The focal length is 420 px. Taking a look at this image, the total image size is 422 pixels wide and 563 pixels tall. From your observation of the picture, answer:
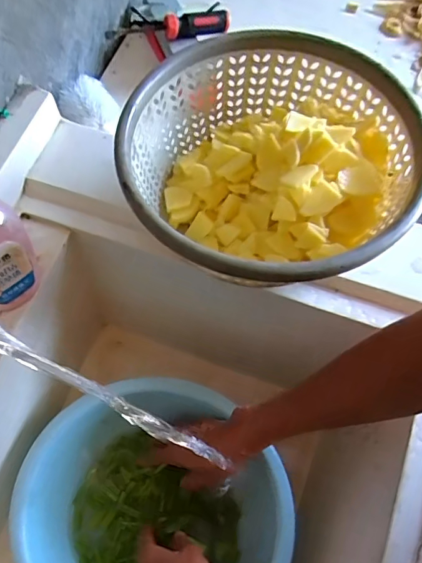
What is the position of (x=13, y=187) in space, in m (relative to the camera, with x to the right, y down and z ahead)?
(-0.256, -0.113, 0.557)

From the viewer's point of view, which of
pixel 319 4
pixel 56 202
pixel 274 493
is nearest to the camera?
pixel 274 493

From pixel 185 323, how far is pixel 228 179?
217 millimetres

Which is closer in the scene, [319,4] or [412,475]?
[412,475]

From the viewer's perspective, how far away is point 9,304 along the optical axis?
47.7cm

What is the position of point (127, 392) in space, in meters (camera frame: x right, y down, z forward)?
(-0.114, 0.152, 0.547)

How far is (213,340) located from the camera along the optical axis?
2.114 ft

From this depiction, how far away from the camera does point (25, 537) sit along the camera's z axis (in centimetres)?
43.6

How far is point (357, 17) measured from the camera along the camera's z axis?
93.1 cm

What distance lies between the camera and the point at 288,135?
0.491m

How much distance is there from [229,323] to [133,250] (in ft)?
0.546

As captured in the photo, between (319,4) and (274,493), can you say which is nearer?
(274,493)

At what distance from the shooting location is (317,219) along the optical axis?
47.2cm

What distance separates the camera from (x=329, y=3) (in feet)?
3.151

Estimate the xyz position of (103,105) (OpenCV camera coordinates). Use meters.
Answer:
(-0.162, -0.240, 0.673)

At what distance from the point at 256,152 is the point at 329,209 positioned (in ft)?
0.328

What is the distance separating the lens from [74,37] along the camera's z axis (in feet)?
2.267

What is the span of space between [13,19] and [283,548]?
69.7 centimetres

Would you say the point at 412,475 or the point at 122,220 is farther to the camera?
the point at 122,220

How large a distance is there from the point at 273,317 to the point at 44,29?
1.541 ft

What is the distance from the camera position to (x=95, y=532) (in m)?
0.514

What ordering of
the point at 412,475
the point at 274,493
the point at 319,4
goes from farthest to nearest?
1. the point at 319,4
2. the point at 274,493
3. the point at 412,475

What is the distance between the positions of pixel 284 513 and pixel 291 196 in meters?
0.364
